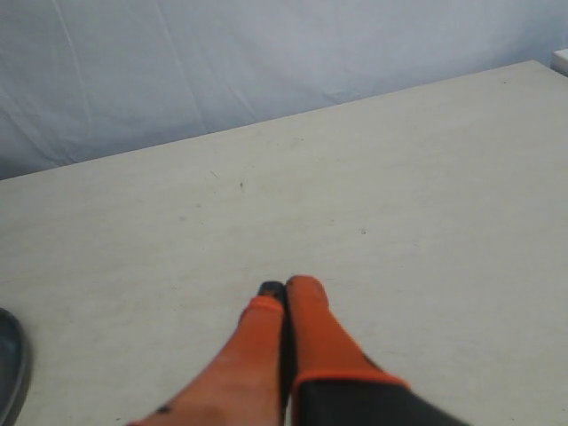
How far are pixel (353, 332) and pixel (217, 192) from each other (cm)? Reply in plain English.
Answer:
The segment joining pixel (353, 332) and pixel (217, 192) has a length of 25cm.
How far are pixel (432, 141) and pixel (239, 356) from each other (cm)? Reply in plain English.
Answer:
The segment joining pixel (432, 141) and pixel (239, 356) has a length of 48cm.
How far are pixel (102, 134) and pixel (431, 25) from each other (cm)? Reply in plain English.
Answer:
The segment joining pixel (102, 134) and pixel (431, 25) has a length of 50cm.
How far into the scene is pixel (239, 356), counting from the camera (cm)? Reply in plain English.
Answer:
Relative to the camera, pixel (239, 356) sits at a depth of 8cm.
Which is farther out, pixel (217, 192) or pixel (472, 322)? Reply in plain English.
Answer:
Out of pixel (217, 192) and pixel (472, 322), the one further from the camera is pixel (217, 192).
